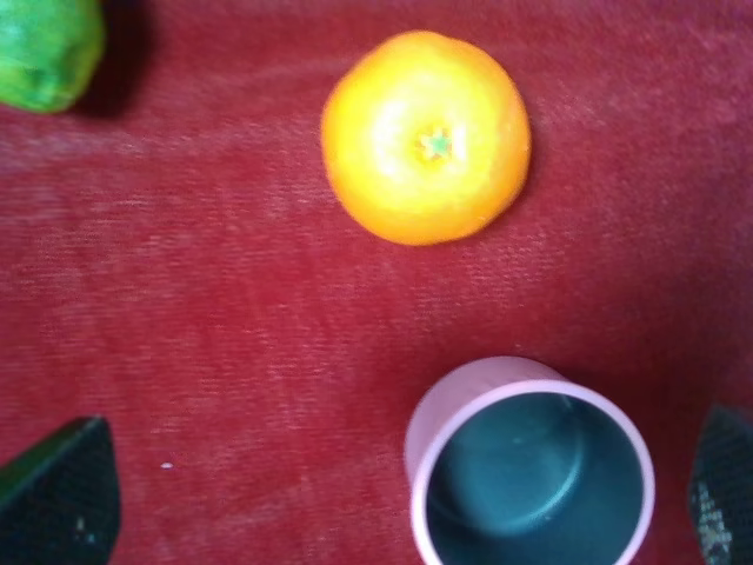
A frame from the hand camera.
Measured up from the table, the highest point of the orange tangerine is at 5.6 cm.
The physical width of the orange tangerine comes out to 7.2 cm.
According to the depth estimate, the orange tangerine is 23.5 cm from the camera.
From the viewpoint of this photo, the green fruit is 23.0 cm away.
